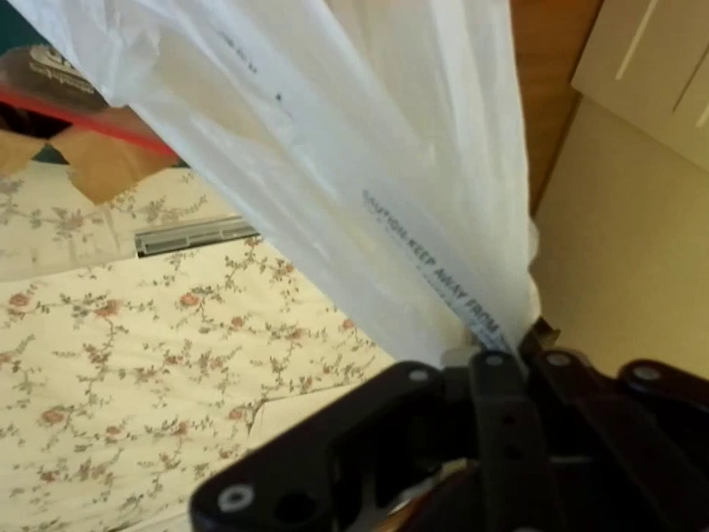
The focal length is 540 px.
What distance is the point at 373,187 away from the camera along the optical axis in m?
0.14

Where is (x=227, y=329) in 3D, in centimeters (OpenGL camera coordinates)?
(-23.0, -11.6, -101.4)

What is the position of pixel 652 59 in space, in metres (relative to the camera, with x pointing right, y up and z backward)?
(1.063, 0.738, -1.855)

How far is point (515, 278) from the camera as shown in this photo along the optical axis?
139 millimetres

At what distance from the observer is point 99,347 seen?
92.2 centimetres

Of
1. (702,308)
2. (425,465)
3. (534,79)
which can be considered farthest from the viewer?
(534,79)

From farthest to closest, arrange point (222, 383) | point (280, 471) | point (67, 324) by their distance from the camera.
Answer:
point (222, 383), point (67, 324), point (280, 471)

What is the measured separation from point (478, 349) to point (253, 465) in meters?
0.07

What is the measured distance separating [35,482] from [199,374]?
357 mm

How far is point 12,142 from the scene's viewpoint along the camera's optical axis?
16.95 inches

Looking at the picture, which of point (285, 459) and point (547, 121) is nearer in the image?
point (285, 459)

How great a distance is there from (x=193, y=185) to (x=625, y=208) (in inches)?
74.22

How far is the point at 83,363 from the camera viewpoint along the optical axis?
0.93m

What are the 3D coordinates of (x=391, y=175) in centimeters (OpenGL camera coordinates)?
(0.9, 2.3, -13.6)

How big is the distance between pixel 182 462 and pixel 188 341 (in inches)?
15.16

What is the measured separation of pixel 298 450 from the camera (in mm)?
97

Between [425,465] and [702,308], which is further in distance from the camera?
[702,308]

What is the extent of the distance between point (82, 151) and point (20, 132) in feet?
0.14

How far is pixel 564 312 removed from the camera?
252.8 cm

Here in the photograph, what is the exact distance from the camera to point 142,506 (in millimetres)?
1266

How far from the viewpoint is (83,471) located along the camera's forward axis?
110.1cm

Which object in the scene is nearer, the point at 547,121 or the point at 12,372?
the point at 12,372

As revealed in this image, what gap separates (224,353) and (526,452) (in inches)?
39.89
